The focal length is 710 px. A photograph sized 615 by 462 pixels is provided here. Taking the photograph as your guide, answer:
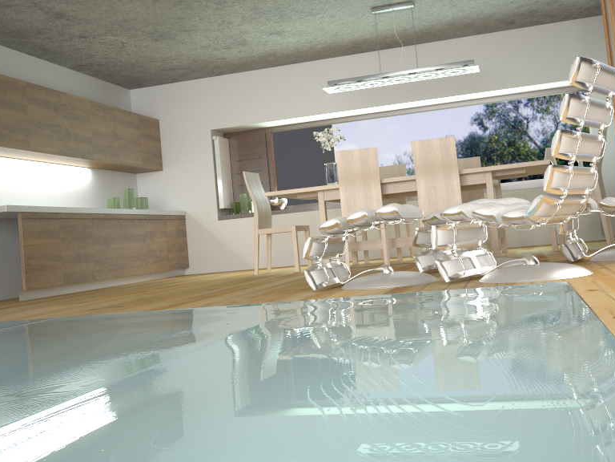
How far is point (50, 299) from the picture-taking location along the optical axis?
5867 millimetres

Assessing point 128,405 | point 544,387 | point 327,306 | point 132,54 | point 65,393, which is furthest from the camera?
point 132,54

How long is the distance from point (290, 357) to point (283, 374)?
22 cm

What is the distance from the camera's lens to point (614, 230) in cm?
721

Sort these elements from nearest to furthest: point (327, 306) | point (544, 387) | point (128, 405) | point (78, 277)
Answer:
point (544, 387) < point (128, 405) < point (327, 306) < point (78, 277)

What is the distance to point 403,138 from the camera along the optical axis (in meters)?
8.67

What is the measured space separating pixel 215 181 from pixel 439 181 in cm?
387

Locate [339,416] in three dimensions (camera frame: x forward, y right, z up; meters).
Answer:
(1.13, 0.05, -0.29)

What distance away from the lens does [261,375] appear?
60.8 inches

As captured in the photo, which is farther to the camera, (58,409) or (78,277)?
(78,277)

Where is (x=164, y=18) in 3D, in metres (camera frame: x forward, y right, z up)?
(6.54, -1.33, 1.96)

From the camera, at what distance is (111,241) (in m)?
7.38

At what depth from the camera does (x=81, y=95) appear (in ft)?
26.8

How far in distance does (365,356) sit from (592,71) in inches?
81.7

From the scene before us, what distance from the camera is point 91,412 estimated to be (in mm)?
1341

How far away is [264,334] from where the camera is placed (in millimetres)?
2258

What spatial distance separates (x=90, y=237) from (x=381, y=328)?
5.43 meters

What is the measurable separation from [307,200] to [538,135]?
2.93 meters

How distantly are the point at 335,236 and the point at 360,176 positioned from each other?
6.45 ft

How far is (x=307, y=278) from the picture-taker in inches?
152

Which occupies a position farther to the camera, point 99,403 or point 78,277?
point 78,277

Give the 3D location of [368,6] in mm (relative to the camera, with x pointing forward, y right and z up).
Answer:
(6673, 585, 2137)
